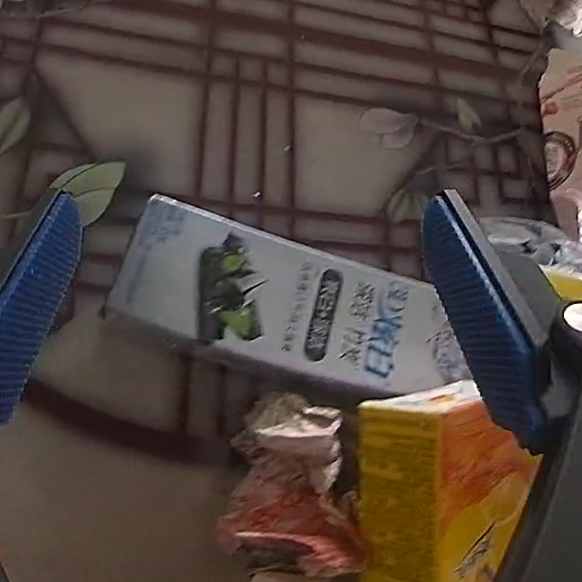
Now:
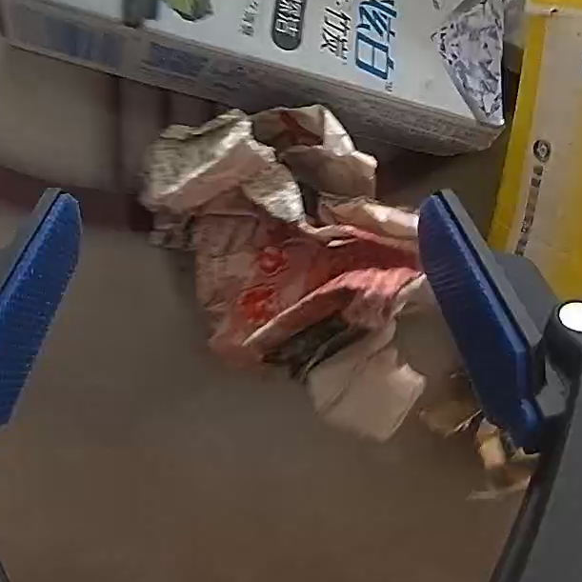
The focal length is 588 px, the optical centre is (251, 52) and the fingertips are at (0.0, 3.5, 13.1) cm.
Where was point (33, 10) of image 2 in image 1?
[132, 321]
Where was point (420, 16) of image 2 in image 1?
[420, 327]
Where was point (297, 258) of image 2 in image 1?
[305, 508]
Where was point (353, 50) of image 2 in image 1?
[364, 357]
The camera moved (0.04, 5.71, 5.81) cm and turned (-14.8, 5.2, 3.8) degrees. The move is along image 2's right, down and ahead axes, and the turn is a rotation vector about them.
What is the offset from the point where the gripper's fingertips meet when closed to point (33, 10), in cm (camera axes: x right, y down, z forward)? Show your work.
Match in image 1: (132, 321)
Lens distortion: too large to triangulate
Depth: about 13.8 cm
Right of the camera: about -5.4 cm
Down from the camera: about -1.1 cm
Offset = (right, down, depth) - fingertips = (-5.4, -1.1, 13.8) - (0.0, 3.5, 13.1) = (-5.4, -4.6, 0.7) cm
Between the fingers? no
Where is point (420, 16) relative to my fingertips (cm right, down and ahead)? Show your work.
Match in image 1: (420, 327)
Lens distortion: too large to triangulate
Depth: about 17.1 cm
Right of the camera: about 5.1 cm
Down from the camera: about -1.1 cm
Offset = (right, down, depth) - fingertips = (5.1, -1.1, 17.1) - (0.0, 3.5, 13.1) = (5.1, -4.6, 4.0) cm
Between the fingers? no
